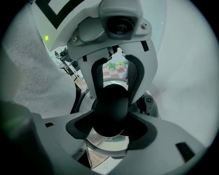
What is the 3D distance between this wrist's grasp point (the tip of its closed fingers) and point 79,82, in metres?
1.865

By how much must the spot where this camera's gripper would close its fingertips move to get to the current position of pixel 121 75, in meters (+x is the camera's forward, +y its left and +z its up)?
(0.409, -0.119, 0.162)

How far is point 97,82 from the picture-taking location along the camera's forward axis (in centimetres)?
10.5

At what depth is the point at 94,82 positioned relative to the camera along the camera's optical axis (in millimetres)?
101

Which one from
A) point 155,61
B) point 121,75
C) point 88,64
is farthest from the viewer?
point 121,75

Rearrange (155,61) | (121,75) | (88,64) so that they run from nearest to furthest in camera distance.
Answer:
(155,61), (88,64), (121,75)

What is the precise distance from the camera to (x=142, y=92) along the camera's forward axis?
9.1cm

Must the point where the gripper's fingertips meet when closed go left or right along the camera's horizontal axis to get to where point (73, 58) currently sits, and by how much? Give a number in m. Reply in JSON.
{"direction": "left", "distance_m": 0.057}

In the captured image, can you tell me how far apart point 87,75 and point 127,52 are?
0.261 ft

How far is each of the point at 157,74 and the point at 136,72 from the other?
0.659m

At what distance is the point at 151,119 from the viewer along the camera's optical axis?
0.044 metres

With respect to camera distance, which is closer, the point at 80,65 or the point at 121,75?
the point at 80,65

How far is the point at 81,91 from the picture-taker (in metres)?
0.446

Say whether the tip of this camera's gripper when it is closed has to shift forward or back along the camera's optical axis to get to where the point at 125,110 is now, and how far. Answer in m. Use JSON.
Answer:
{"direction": "back", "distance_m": 0.028}

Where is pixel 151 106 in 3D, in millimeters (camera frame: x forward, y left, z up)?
(103, -103, -50)

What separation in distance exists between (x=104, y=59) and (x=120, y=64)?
1.695 feet

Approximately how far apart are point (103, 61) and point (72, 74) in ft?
5.278

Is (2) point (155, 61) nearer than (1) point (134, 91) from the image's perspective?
Yes

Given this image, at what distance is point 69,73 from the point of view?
1235 mm

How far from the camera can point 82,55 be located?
7.0 centimetres

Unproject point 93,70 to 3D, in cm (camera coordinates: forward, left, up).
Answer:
(9.1, 3.0, 2.9)

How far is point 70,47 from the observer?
0.197 ft

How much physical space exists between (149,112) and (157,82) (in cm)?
66.3

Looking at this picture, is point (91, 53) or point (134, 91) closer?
point (91, 53)

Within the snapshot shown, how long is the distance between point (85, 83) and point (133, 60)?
1.702 ft

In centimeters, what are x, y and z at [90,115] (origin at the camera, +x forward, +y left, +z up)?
(7.0, 3.0, -4.5)

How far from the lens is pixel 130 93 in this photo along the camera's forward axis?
0.341 feet
